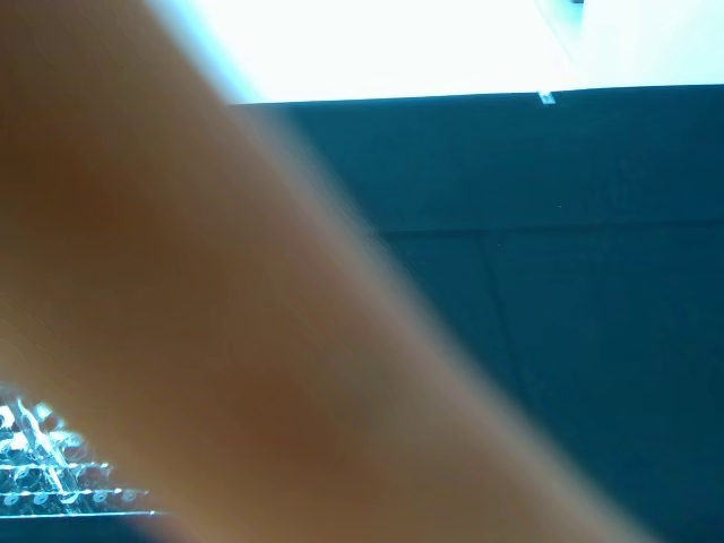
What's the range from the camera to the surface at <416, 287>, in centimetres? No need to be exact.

74 centimetres

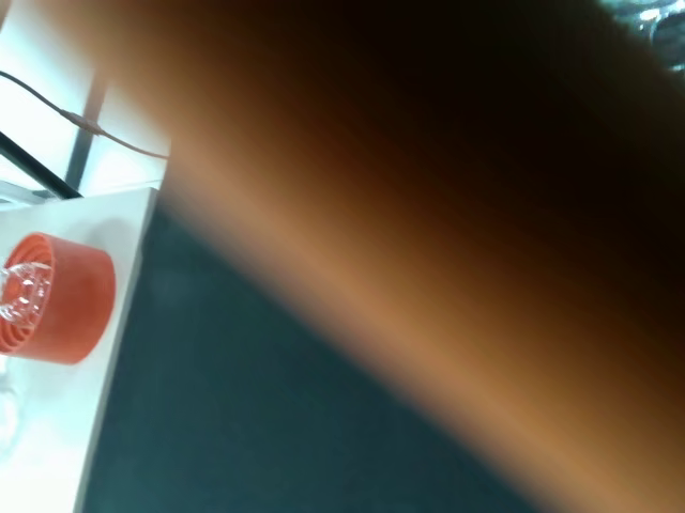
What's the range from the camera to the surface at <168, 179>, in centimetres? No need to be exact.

48 centimetres

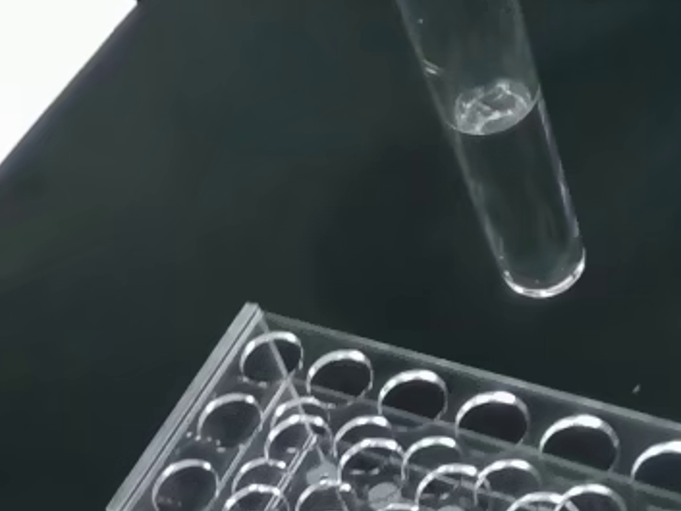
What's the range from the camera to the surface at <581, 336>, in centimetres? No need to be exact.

42 centimetres

